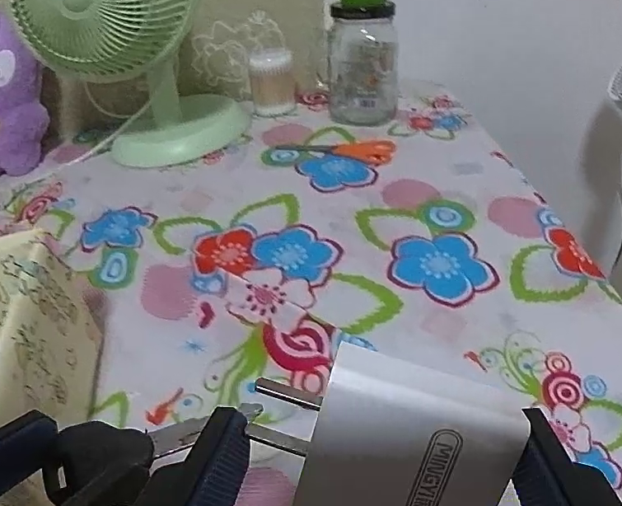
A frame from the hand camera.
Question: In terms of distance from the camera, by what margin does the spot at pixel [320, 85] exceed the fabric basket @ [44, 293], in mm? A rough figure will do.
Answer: 428

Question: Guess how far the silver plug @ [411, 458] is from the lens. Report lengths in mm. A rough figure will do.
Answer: 97

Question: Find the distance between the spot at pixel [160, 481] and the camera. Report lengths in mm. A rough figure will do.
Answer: 86

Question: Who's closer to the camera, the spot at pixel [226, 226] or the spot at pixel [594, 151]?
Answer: spot at pixel [226, 226]

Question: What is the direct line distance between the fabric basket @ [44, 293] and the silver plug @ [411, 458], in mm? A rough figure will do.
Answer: 228

